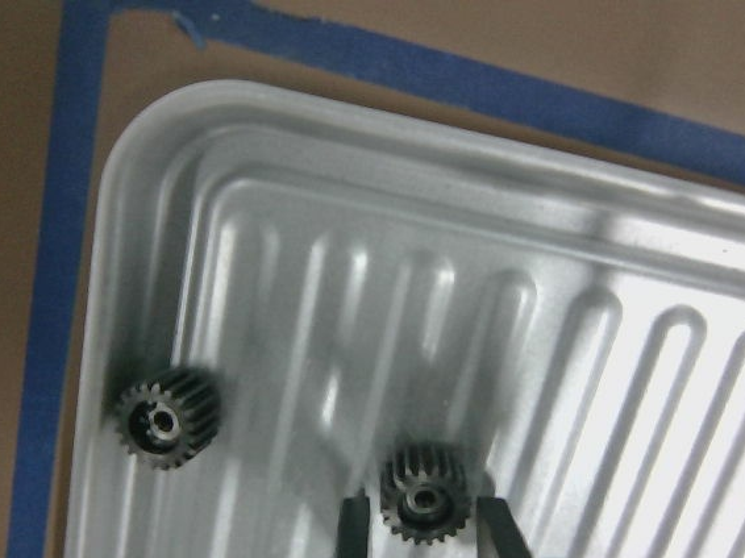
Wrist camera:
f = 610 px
How wide should I open the fingers to get around the small black bearing gear at pixel column 425, row 503 in centimetres? Leave out the unit.

2.0

